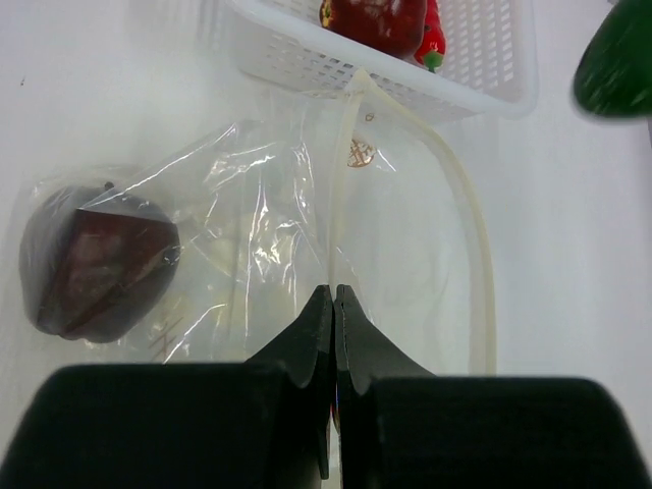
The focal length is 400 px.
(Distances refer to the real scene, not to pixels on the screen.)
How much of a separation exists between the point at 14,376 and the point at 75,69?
7.89 inches

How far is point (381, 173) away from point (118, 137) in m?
0.212

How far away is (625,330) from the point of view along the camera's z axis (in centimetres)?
46.7

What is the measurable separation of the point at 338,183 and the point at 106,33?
203mm

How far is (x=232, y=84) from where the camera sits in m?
0.318

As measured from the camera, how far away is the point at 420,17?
32.8 cm

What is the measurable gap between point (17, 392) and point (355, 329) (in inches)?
8.95

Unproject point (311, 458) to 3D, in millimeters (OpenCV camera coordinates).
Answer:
(-3, 36, 67)

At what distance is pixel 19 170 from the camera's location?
0.800ft

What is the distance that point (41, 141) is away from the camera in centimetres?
25.2

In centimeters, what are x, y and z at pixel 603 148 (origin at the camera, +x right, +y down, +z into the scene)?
(36.9, -13.2, 53.3)

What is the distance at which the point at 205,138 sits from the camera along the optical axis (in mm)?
299

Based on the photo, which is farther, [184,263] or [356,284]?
[356,284]

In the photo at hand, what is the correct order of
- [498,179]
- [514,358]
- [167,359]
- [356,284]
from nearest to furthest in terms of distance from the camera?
[167,359] → [356,284] → [514,358] → [498,179]

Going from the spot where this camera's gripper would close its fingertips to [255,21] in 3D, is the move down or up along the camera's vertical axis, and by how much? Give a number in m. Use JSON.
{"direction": "up", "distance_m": 0.147}

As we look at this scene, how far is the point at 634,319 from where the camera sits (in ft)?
1.576

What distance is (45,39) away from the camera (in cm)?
26.6

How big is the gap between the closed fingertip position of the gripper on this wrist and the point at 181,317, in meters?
0.158

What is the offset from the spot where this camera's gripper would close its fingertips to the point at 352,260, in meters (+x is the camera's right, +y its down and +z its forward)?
(0.017, -0.007, 0.182)

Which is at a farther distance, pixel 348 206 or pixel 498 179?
pixel 498 179

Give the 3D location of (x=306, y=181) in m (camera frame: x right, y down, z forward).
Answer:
(-0.020, -0.051, 0.319)

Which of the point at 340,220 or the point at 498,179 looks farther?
the point at 498,179

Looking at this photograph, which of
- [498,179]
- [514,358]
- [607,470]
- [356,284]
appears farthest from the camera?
[498,179]

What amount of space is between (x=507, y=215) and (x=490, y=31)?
0.181 m

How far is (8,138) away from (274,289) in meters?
0.194

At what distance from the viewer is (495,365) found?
1.215 feet

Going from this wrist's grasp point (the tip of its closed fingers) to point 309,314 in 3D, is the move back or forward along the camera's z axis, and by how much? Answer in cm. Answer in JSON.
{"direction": "back", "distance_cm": 3.7}
